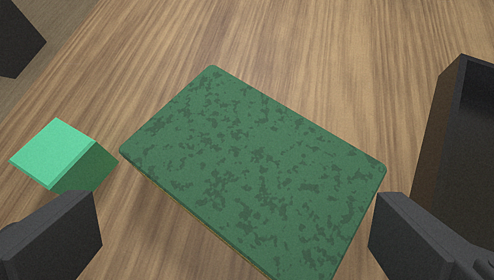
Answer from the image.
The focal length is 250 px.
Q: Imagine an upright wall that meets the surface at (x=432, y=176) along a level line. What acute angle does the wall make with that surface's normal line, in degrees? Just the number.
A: 90
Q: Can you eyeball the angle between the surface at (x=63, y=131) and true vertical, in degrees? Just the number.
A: 90
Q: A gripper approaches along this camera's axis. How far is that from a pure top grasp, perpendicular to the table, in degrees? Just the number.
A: 28
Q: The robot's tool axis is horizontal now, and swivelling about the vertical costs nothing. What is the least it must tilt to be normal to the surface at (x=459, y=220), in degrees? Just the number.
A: 90
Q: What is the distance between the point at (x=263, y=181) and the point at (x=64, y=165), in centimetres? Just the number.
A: 10.0
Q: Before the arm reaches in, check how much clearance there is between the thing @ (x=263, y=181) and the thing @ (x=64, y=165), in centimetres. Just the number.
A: 1.8
